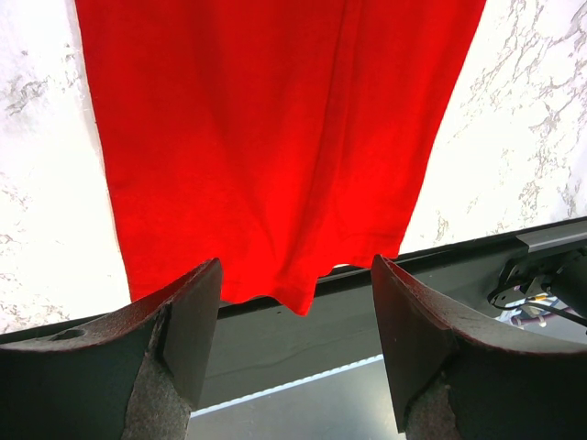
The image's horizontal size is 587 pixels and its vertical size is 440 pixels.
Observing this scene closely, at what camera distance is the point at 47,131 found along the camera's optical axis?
0.175 meters

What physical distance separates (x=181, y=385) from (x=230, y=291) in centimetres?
16.6

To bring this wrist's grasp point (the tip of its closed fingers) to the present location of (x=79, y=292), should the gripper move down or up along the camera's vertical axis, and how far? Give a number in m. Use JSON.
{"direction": "down", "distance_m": 0.028}

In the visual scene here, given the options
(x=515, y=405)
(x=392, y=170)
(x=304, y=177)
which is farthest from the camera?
(x=392, y=170)

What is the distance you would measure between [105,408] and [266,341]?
0.878 feet

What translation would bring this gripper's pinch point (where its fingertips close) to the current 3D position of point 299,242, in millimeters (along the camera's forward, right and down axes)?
(102, 2, -4)

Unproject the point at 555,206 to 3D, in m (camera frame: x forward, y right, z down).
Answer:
(0.369, 0.266, -0.016)

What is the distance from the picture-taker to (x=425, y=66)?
0.715 ft

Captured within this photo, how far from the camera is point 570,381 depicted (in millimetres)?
45

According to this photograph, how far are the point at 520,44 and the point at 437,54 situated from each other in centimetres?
7.4

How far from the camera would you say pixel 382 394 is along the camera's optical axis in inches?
18.05

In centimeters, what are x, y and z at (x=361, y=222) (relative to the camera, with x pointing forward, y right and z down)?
(27.3, 4.8, 0.0)

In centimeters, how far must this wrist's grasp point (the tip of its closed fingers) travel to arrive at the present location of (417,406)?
7.1

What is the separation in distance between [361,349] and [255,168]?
25.6 cm

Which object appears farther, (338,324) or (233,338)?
(338,324)

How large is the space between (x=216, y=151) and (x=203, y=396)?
24.2cm

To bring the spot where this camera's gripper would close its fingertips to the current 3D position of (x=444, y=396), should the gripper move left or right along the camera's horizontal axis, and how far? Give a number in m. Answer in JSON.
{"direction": "right", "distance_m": 0.033}

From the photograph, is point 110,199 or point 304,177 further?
point 304,177

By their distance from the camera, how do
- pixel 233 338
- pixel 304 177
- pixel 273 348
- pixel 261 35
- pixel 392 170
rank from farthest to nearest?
1. pixel 273 348
2. pixel 233 338
3. pixel 392 170
4. pixel 304 177
5. pixel 261 35

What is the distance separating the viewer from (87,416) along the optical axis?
0.201 ft

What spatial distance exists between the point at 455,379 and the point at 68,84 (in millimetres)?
194

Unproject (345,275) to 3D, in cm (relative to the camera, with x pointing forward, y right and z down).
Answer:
(32.0, 4.1, 4.8)

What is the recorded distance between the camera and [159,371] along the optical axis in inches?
3.38

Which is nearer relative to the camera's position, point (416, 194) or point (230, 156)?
point (230, 156)

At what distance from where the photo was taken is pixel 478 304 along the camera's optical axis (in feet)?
1.373

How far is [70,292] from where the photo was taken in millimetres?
229

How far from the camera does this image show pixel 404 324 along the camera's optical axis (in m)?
0.105
